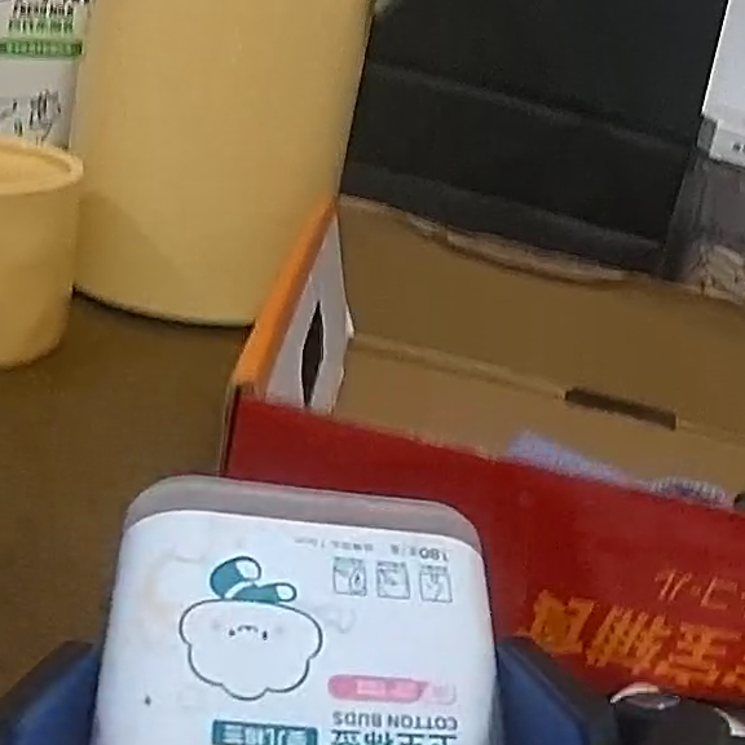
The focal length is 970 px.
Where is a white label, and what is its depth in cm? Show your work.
Position in the image: (291, 697)
Edges: (101, 678), (492, 693)
Apparent span = √((492 − 101)² + (693 − 678)²) = 391 px
Physical span ≈ 5.3 cm
Distance from the camera = focal length × physical span / apparent span = 970 × 5.3 / 391 = 13.1 cm
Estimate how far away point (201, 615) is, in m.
0.128
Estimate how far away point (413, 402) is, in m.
0.418
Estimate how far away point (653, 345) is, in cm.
44.1
